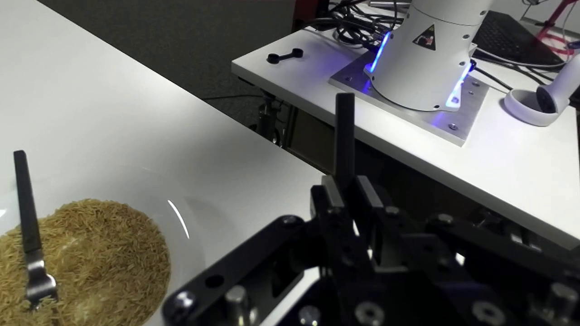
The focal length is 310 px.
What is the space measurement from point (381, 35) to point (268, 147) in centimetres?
42.8

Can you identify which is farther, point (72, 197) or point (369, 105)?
point (369, 105)

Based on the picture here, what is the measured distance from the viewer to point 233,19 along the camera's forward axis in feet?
8.976

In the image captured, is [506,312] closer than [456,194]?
Yes

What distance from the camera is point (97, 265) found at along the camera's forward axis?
29.3 cm

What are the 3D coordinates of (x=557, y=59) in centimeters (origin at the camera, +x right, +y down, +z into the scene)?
(72.6, -27.6, 83.0)

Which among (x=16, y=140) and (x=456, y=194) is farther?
(x=456, y=194)

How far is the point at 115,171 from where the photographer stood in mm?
350

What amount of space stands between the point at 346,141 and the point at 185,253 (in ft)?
0.699

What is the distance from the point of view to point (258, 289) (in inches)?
3.87

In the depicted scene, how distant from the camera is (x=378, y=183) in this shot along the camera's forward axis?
61.6 cm

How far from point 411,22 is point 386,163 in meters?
0.238

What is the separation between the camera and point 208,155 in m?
0.437

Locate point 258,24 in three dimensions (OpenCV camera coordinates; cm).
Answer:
(-23.7, -122.5, 274.2)

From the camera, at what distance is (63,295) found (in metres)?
0.274

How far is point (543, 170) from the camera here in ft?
1.626

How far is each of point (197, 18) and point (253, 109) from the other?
1354 mm
